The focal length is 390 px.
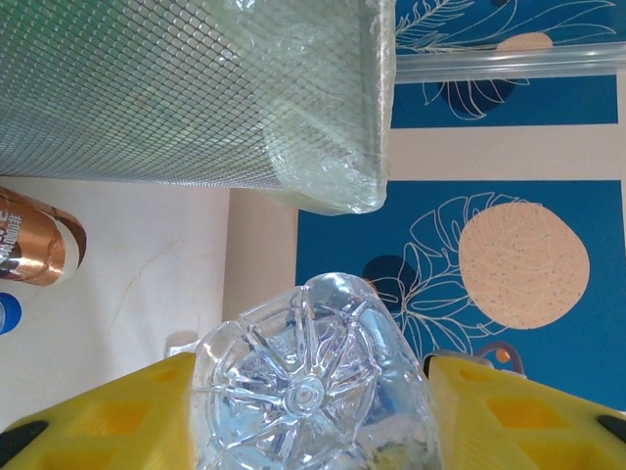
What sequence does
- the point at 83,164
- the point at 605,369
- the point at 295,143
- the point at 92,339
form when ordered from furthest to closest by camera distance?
the point at 605,369, the point at 92,339, the point at 83,164, the point at 295,143

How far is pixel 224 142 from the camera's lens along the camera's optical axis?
0.165 meters

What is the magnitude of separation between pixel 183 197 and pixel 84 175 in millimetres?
349

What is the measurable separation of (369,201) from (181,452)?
0.465ft

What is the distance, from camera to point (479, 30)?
2.245 ft

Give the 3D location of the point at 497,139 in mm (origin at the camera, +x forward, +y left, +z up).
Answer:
(752, -362, 186)

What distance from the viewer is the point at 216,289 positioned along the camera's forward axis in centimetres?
69.6

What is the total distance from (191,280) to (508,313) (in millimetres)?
567

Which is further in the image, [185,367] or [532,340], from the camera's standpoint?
[532,340]

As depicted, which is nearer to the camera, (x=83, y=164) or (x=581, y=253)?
(x=83, y=164)

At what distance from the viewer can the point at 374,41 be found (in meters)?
0.114

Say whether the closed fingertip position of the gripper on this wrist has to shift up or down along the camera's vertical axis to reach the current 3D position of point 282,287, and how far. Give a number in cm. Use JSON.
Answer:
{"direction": "down", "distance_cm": 7.1}

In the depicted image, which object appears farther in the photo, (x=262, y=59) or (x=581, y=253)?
(x=581, y=253)

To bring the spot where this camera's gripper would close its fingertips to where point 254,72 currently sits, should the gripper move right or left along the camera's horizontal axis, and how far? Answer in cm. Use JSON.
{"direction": "left", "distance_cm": 2.2}

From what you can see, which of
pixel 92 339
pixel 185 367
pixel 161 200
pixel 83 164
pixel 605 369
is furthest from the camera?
pixel 605 369

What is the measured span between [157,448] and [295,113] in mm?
112

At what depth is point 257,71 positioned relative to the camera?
0.130 metres

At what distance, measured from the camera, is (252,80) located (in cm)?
13.4

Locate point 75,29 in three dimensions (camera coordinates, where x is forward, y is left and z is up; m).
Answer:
(0.136, 0.085, 0.073)

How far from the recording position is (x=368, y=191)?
179 mm

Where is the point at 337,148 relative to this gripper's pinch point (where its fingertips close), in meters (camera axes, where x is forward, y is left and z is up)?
(0.056, -0.008, 0.068)

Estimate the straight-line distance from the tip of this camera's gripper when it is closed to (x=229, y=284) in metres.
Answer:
0.688

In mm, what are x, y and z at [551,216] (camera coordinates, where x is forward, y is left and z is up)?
(718, -447, 33)

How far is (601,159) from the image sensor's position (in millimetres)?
712

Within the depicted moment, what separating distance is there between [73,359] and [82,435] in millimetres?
365

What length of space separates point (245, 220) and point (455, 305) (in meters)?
0.448

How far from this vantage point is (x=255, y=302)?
775 mm
